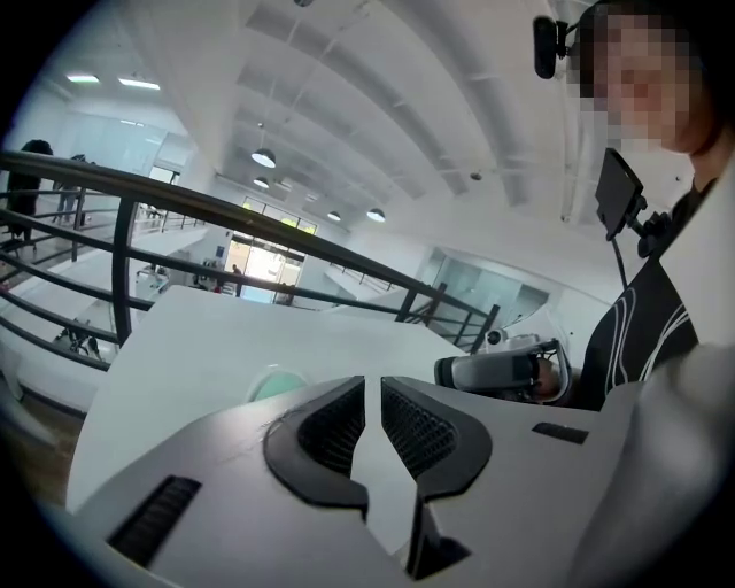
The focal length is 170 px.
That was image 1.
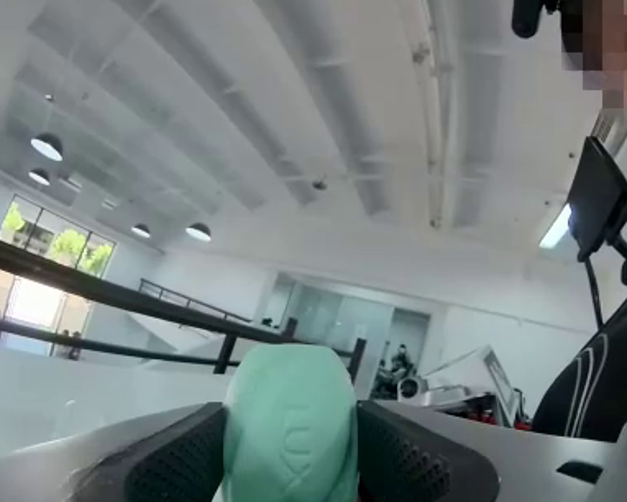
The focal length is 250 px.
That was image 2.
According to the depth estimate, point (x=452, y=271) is 4.0 m from the camera.
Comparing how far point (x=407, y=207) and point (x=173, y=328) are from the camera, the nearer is point (x=407, y=207).
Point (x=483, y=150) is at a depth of 2.7 m.
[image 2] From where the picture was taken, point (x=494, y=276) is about 3.7 m away.
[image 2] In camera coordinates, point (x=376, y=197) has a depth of 4.6 m.
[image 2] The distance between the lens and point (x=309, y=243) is 5.4 m.
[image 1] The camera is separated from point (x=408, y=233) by 5.5 m.
